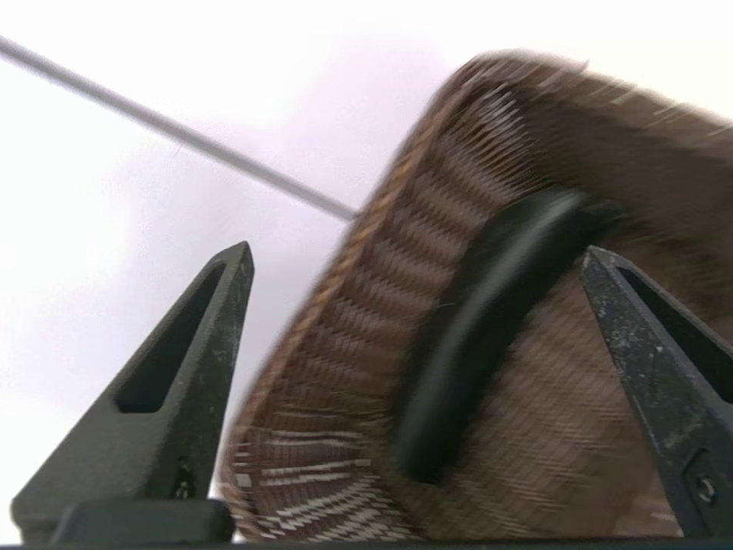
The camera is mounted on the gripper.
depth at the surface at (409,120): 28.5 cm.
the surface at (270,339) z distance from camera: 30.2 cm.
measured depth of the surface at (608,418): 26.9 cm.
